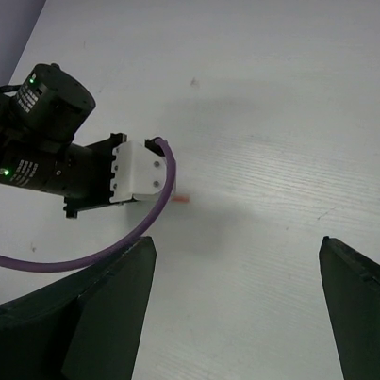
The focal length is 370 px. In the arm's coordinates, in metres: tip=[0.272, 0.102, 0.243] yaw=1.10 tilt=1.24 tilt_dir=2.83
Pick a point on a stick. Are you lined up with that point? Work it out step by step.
Stick: at (182, 198)
Going straight down, the gripper lands at: (345, 293)
Error right in the picture: about -0.191 m
Error up in the picture: about 0.125 m
Picture right, in the arm's axes = (cos(yaw), sin(yaw)) = (cos(1.10), sin(1.10)) = (0.454, 0.891)
Picture up, in the arm's axes = (-sin(yaw), cos(yaw)) = (-0.891, 0.454)
Move = error right * picture right + error up * picture up = -0.191 * (0.454, 0.891) + 0.125 * (-0.891, 0.454) = (-0.198, -0.113) m
Target = tip + move = (0.272, 0.102) + (-0.198, -0.113) = (0.074, -0.011) m
Length of the move = sqrt((-0.198)^2 + (-0.113)^2) = 0.228 m
Lined up (within 0.02 m)? 0.228 >= 0.02, so no
